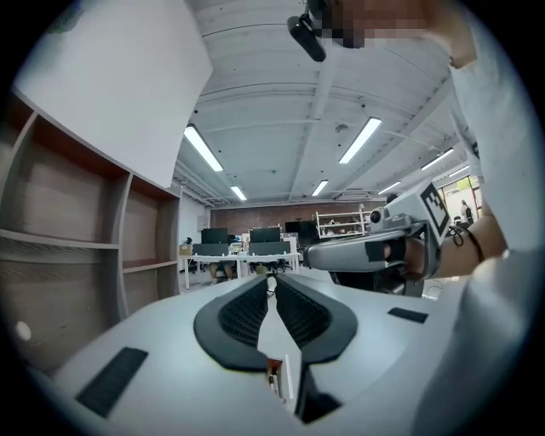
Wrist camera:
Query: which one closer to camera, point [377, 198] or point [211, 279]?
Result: point [211, 279]
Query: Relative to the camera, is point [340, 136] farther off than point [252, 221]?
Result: no
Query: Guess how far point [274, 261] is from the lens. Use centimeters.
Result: roughly 321 cm
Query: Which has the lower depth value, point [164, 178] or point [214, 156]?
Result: point [164, 178]
